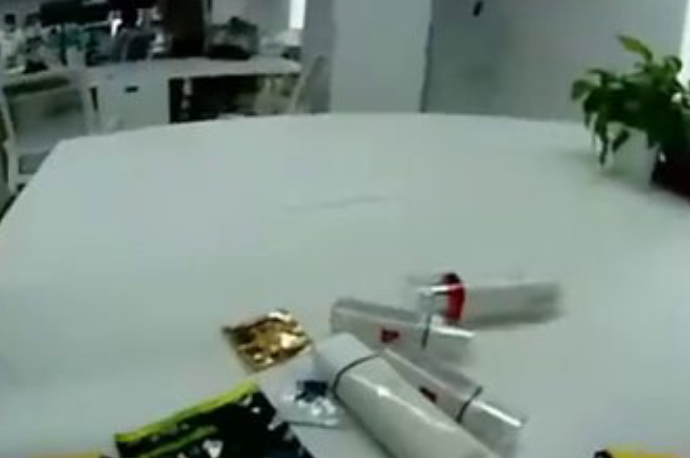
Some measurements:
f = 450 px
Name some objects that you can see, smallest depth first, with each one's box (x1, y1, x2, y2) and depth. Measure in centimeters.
1. white tube: [383, 345, 526, 458], 29.6 cm
2. white tube: [330, 298, 473, 359], 37.5 cm
3. gold foil packet: [223, 311, 311, 372], 37.9 cm
4. white tube: [410, 273, 560, 326], 40.4 cm

